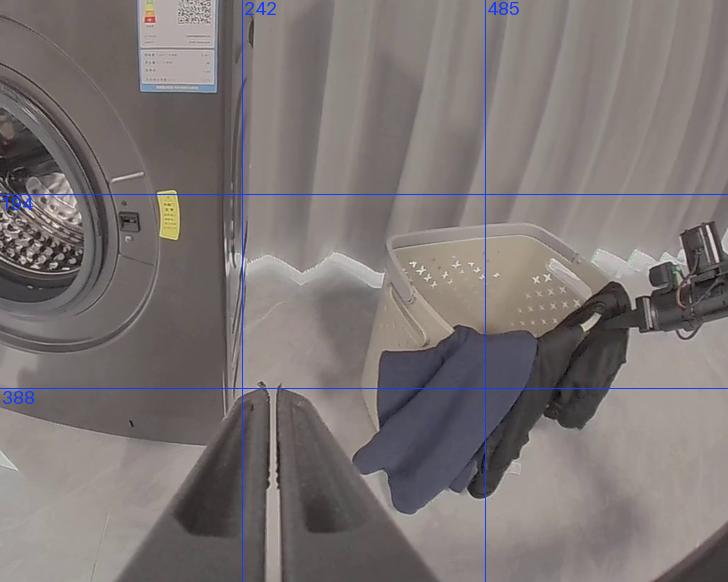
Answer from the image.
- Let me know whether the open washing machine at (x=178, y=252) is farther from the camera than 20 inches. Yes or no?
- No.
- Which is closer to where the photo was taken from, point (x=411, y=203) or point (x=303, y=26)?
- Point (x=303, y=26).
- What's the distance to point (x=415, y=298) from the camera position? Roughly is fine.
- Around 20 inches.
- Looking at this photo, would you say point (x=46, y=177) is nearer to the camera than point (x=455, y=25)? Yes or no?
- Yes.
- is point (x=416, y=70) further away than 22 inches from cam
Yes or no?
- Yes.
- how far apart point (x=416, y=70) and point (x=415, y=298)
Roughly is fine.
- Around 23 inches.
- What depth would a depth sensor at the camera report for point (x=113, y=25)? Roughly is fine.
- Around 8 inches.
